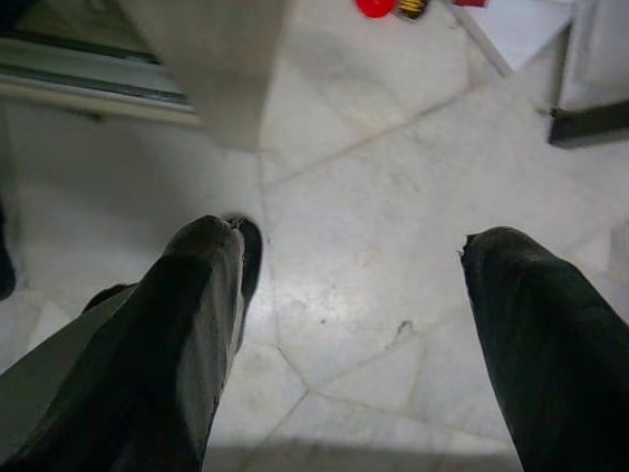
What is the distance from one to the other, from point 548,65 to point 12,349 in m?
0.829

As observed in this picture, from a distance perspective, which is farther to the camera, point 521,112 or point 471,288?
point 521,112

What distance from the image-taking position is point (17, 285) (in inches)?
23.08

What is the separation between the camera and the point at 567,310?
0.065 m

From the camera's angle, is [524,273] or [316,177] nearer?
[524,273]

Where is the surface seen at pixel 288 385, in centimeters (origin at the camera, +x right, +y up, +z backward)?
(-3.7, -21.4, -65.1)

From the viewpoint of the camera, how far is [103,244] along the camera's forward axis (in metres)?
0.593

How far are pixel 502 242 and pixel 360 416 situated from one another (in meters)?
0.644

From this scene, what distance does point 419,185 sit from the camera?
2.088 ft

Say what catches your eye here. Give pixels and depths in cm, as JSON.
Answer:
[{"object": "floor", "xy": [352, 238], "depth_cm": 63.5}]

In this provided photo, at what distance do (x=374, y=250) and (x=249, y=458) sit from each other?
0.351 meters

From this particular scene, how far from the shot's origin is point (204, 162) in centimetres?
59.4

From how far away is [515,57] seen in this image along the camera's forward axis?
60.5 cm

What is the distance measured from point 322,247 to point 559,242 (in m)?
0.364

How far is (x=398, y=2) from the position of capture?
58.0cm

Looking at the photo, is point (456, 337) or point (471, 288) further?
point (456, 337)

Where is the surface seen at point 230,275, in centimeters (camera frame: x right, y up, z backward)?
(-1.7, -0.8, -8.9)

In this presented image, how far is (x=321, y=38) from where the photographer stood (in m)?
0.585
